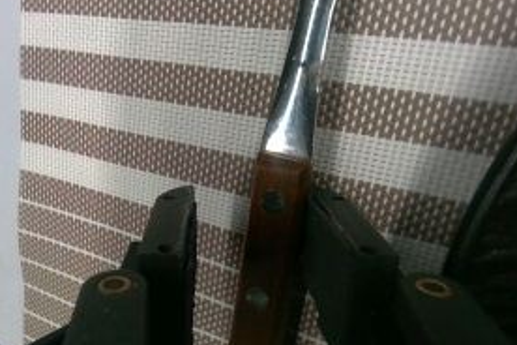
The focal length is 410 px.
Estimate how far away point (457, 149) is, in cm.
9.1
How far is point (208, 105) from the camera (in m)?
0.118
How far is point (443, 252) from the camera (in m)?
0.097
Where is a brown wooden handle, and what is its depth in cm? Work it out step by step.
Pixel: (270, 269)
Edges: (237, 284), (291, 292)
Apparent size = √((291 - 237)² + (292 - 284)²) = 55 px
Actual size ≈ 1.2 cm
Distance from the camera = focal length × actual size / apparent size = 410 × 1.2 / 55 = 8.9 cm
